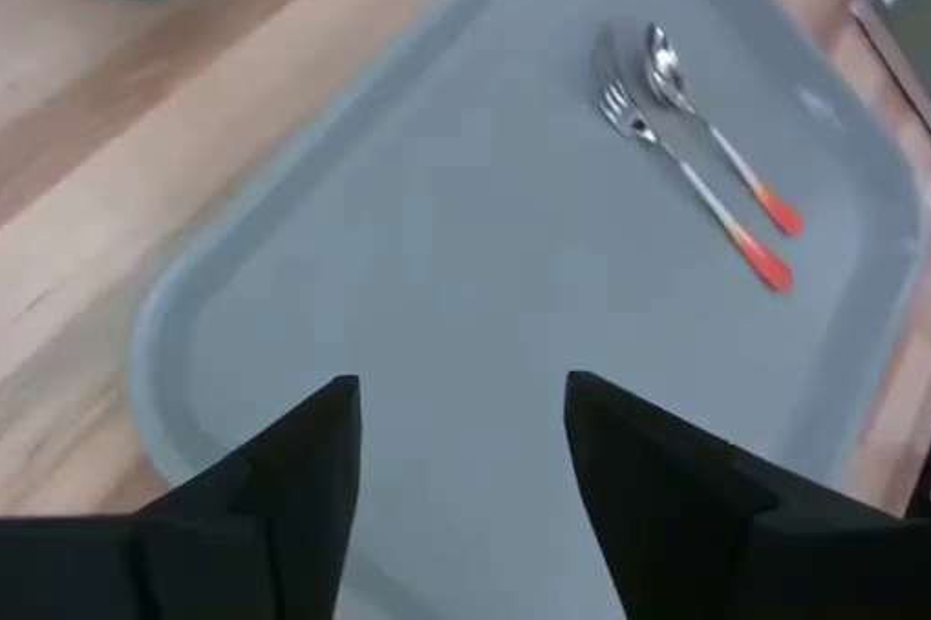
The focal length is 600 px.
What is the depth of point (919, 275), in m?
0.40
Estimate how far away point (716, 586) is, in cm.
6.3
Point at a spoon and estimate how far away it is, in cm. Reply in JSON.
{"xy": [664, 74], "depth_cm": 36.4}
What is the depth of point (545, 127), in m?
0.34
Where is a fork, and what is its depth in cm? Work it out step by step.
Pixel: (619, 108)
Endpoints: (600, 64), (768, 286)
Span in pixels = sqrt((768 - 600)**2 + (286 - 64)**2) = 278 px
True span ~ 17.9 cm
Distance from the camera = focal length * true span / span in pixels = 600 * 17.9 / 278 = 38.6 cm
